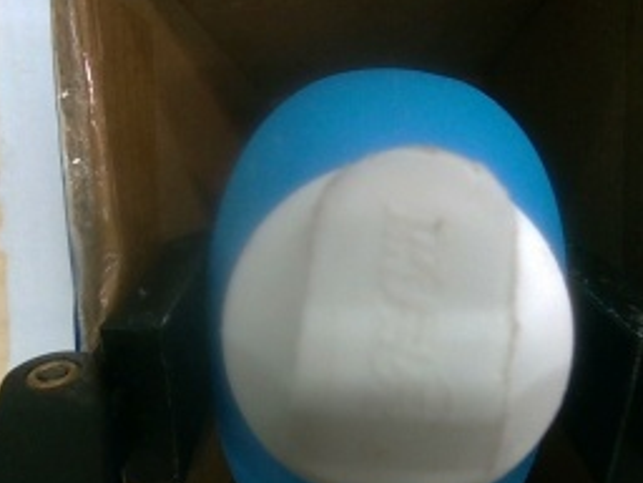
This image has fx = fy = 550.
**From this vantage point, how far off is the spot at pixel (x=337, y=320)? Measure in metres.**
0.066

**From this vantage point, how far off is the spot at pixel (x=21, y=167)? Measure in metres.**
0.268

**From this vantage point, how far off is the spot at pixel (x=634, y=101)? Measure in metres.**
0.105

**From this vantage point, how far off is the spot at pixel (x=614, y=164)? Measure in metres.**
0.114

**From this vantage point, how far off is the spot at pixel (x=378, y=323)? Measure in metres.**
0.066

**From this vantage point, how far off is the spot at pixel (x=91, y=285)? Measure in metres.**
0.075

